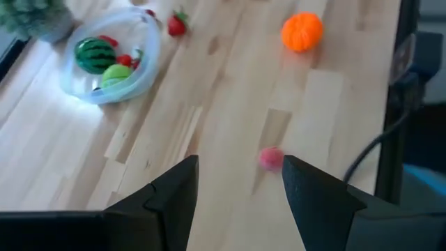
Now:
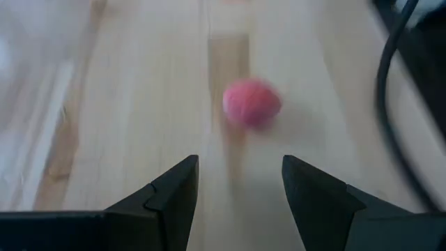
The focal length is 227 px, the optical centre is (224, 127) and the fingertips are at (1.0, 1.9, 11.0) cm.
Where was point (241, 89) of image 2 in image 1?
[269, 153]
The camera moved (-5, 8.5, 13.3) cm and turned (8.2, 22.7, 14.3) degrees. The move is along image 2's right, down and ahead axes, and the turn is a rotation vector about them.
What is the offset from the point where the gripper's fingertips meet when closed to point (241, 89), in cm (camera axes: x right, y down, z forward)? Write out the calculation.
In image 1: (269, 153)
Lens distortion: small
Corrected for the turn = (269, 153) rotated by (-8.2, -22.7, -14.3) degrees = (188, 186)
Parallax in y = 186 − 89 = 97 px
Pixels from centre = 186 − 127 = 59 px
Depth = (focal length × move down − pixels from centre × move ahead) / parallax = (227 × 8.5 − 59 × 13.3) / 97 = (1929.5 − 784.7) / 97 = 1144.8 / 97 = 11.8 cm
Right of the camera = (x − centre x) × depth / focal length = (241 − 224) × 11.8 / 227 = 0.9 cm
Down from the camera = (y − centre y) × depth / focal length = (89 − 127) × 11.8 / 227 = -2.0 cm
From the fingertips = (right, down, depth) − fingertips = (0.9, -2.0, 11.8) − (1.0, 1.9, 11.0) = (-0.1, -3.9, 0.8) cm
Between the fingers? no
